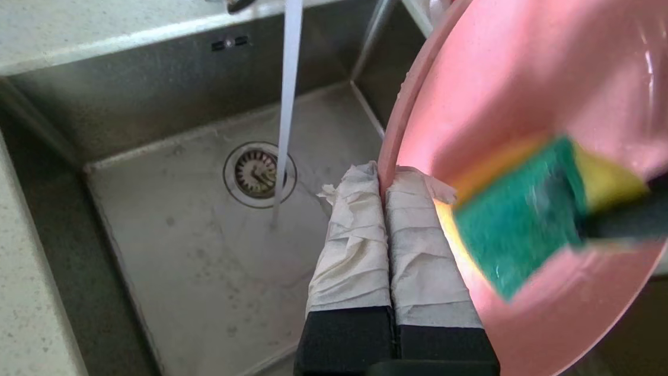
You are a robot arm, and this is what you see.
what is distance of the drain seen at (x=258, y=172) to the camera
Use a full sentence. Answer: The estimated depth of the drain seen at (x=258, y=172) from the camera is 0.641m.
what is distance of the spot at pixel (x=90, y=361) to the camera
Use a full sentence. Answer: The estimated depth of the spot at pixel (x=90, y=361) from the camera is 0.322m.
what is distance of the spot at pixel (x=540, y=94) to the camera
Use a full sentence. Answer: The estimated depth of the spot at pixel (x=540, y=94) from the camera is 0.179m.
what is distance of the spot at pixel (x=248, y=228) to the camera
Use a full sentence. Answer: The estimated depth of the spot at pixel (x=248, y=228) from the camera is 0.601m.
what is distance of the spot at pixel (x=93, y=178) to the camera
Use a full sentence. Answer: The estimated depth of the spot at pixel (x=93, y=178) from the camera is 0.560m.
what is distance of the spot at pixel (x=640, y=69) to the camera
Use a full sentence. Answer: The estimated depth of the spot at pixel (x=640, y=69) from the camera is 0.184m.
